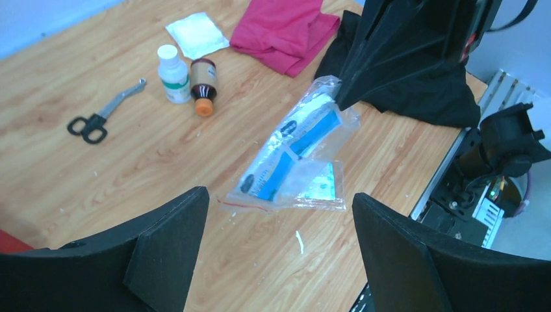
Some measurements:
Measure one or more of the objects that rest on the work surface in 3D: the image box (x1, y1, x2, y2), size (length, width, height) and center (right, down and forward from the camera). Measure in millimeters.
white bottle: [157, 44, 191, 104], [40, 38, 99], [-162, -123, 459] mm
brown bottle: [190, 58, 218, 116], [97, 43, 44], [-123, -115, 491] mm

